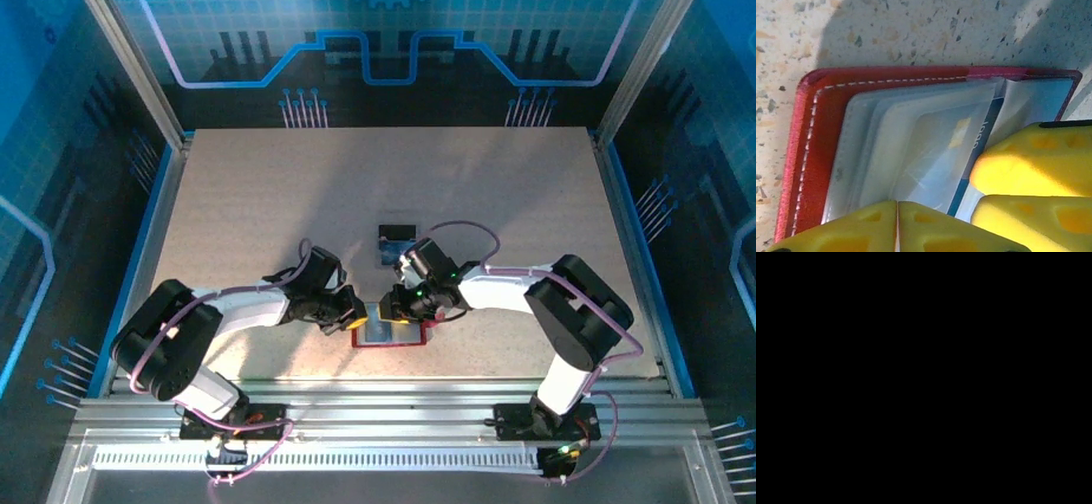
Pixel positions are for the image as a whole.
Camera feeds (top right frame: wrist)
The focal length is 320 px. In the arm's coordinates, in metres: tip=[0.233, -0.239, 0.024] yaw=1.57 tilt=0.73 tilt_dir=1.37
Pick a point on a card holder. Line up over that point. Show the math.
Card holder: pixel (817, 143)
Going straight down, the gripper lands at: (867, 187)
Gap right in the picture ≈ -0.016 m
Gap up in the picture ≈ 0.031 m
Picture right, in the arm's axes = (cos(yaw), sin(yaw)) = (cos(1.57), sin(1.57)) = (0.001, 1.000)
Picture up, in the arm's axes = (-sin(yaw), cos(yaw)) = (-1.000, 0.001)
Move = gap right × picture right + gap up × picture up = -0.016 × (0.001, 1.000) + 0.031 × (-1.000, 0.001) = (-0.031, -0.016) m
Goal = tip + move = (0.233, -0.239) + (-0.031, -0.016) = (0.202, -0.255) m
Length of the move = √((-0.031)² + (-0.016)²) = 0.035 m
Lined up before moving (within 0.02 m)? 0.035 ≥ 0.02, so no
